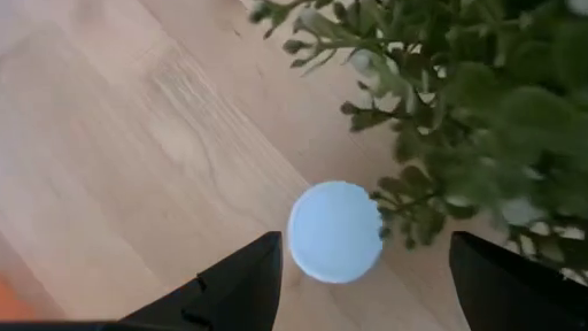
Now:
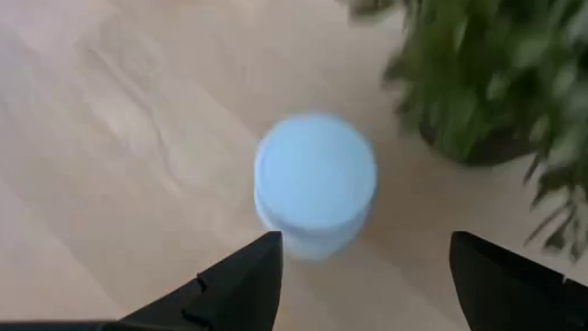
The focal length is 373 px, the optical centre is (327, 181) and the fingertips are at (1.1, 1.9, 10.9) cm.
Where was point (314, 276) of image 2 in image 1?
[334, 291]
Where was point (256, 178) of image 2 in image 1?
[290, 223]
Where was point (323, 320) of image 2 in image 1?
[339, 326]
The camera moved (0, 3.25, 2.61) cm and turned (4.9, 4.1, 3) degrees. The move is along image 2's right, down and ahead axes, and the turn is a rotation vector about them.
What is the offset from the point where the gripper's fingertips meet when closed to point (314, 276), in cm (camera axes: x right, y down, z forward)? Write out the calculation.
In image 1: (334, 291)
Lens distortion: small
Corrected for the turn = (334, 291) rotated by (-4.9, -4.1, -3) degrees = (314, 327)
Parallax in y = 327 - 276 = 51 px
Pixels from centre = 327 - 181 = 146 px
Depth = (focal length * move down - pixels from centre * move ahead) / parallax = (373 * 3.25 - 146 * 2.61) / 51 = (1212.25 - 381.06) / 51 = 831.19 / 51 = 16.3 cm
Right of the camera = (x - centre x) * depth / focal length = (314 - 327) * 16.3 / 373 = -0.6 cm
Down from the camera = (y - centre y) * depth / focal length = (276 - 181) * 16.3 / 373 = 4.2 cm
Offset = (right, down, depth) - fingertips = (-0.6, 4.2, 16.3) - (1.1, 1.9, 10.9) = (-1.7, 2.3, 5.4) cm
Would the fingertips close on that exact spot? no
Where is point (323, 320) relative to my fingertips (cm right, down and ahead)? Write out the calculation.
In image 1: (339, 326)
Lens distortion: small
Corrected for the turn = (339, 326) rotated by (-4.9, -4.1, -3) degrees = (321, 364)
Parallax in y = 364 - 320 = 44 px
Pixels from centre = 364 - 181 = 183 px
Depth = (focal length * move down - pixels from centre * move ahead) / parallax = (373 * 3.25 - 183 * 2.61) / 44 = (1212.25 - 477.63) / 44 = 734.62 / 44 = 16.7 cm
Right of the camera = (x - centre x) * depth / focal length = (323 - 327) * 16.7 / 373 = -0.2 cm
Down from the camera = (y - centre y) * depth / focal length = (320 - 181) * 16.7 / 373 = 6.2 cm
Offset = (right, down, depth) - fingertips = (-0.2, 6.2, 16.7) - (1.1, 1.9, 10.9) = (-1.3, 4.3, 5.8) cm
Would the fingertips close on that exact spot? no
